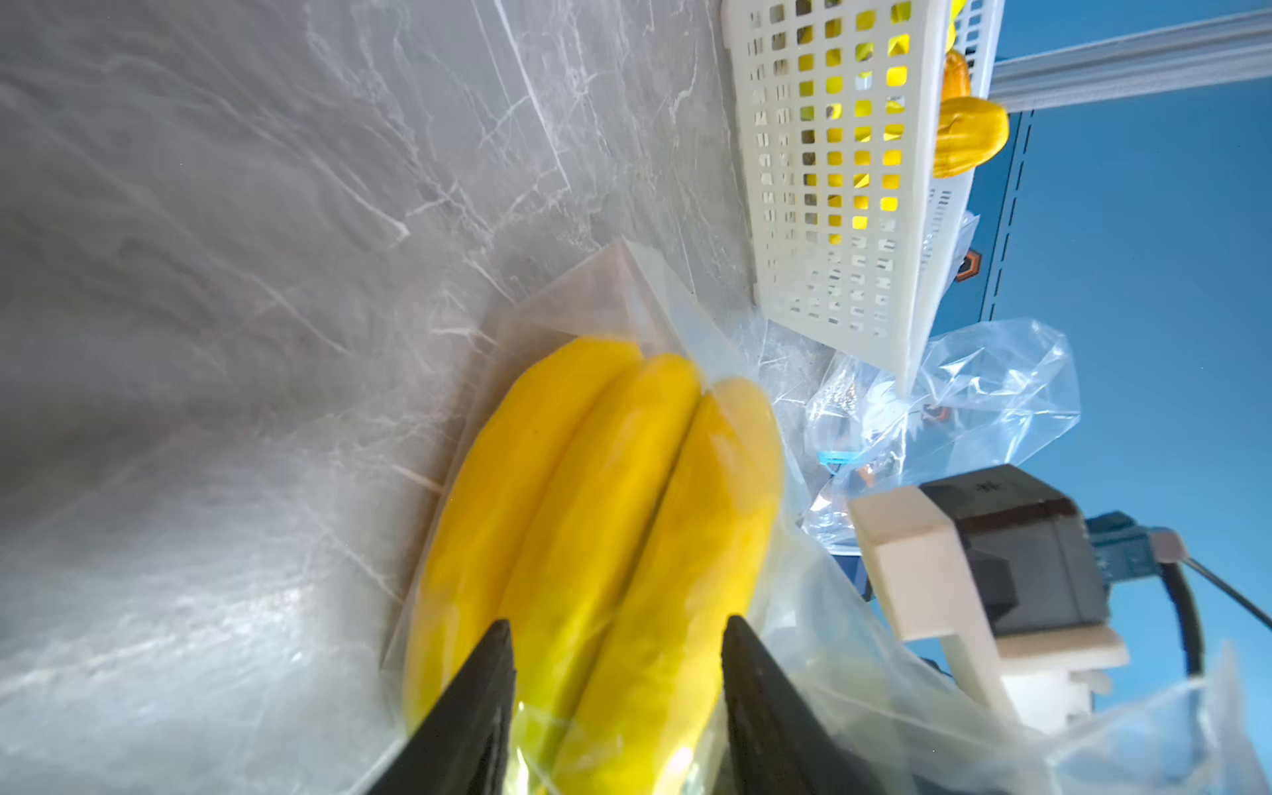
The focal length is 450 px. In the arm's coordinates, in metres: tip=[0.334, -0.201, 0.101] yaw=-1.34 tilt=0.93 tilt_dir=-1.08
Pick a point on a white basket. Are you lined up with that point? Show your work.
White basket: pixel (837, 67)
Where the gripper would land if lowered vertically: (484, 555)
Error right in the picture ≈ 0.184 m
Error up in the picture ≈ 0.154 m
Picture right, in the arm's axes = (cos(yaw), sin(yaw)) = (cos(-1.34), sin(-1.34)) = (0.229, -0.973)
Picture up, in the arm's axes = (-sin(yaw), cos(yaw)) = (0.973, 0.229)
Move = error right * picture right + error up * picture up = 0.184 * (0.229, -0.973) + 0.154 * (0.973, 0.229) = (0.192, -0.144) m
Target = tip + move = (0.334, -0.201) + (0.192, -0.144) = (0.526, -0.345) m
Distance to move = sqrt(0.192^2 + (-0.144)^2) = 0.240 m
Lined up (within 0.02 m)? 0.240 >= 0.02, so no
